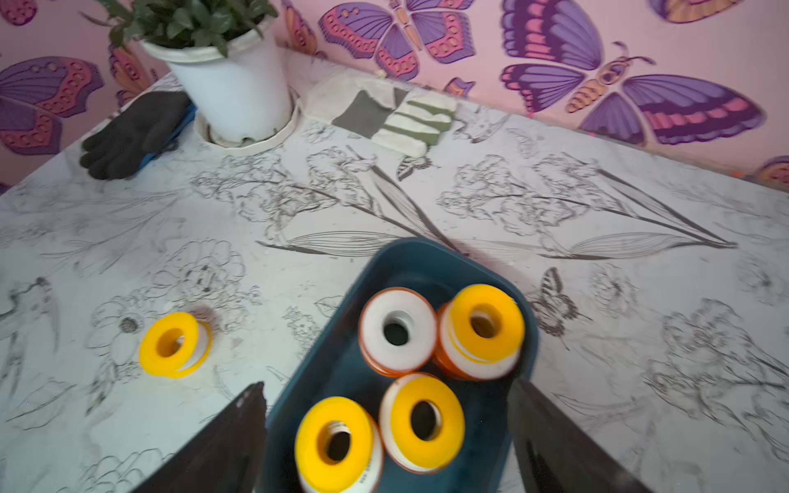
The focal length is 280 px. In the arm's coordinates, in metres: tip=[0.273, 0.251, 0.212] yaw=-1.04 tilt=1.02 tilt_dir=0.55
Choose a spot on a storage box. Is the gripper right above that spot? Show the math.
Storage box: at (410, 249)
Spot straight below the gripper: (393, 416)
Gap right in the picture ≈ 0.019 m
Gap up in the picture ≈ 0.143 m
Picture right, in the arm's axes = (cos(yaw), sin(yaw)) = (cos(-1.04), sin(-1.04)) = (0.506, -0.862)
Picture up, in the arm's axes = (-sin(yaw), cos(yaw)) = (0.862, 0.506)
Move = gap right × picture right + gap up × picture up = 0.019 × (0.506, -0.862) + 0.143 × (0.862, 0.506) = (0.133, 0.056) m
Goal = tip + move = (0.273, 0.251) + (0.133, 0.056) = (0.406, 0.307) m
Distance to move = √(0.133² + 0.056²) = 0.144 m
Lined up (within 0.02 m)? 0.144 ≥ 0.02, so no
